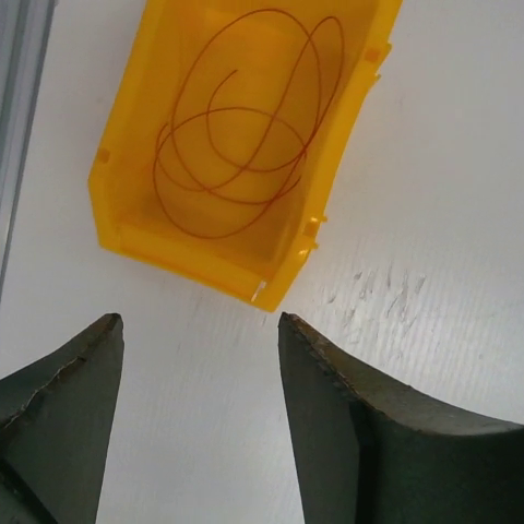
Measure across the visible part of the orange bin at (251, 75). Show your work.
True size ~ 12.0 cm
Edges: (123, 78), (339, 157)
Size in the image = sqrt((339 - 123)**2 + (157 - 78)**2) = 230 px
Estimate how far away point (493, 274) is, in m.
0.301
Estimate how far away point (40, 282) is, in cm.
35.0
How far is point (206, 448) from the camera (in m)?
0.342
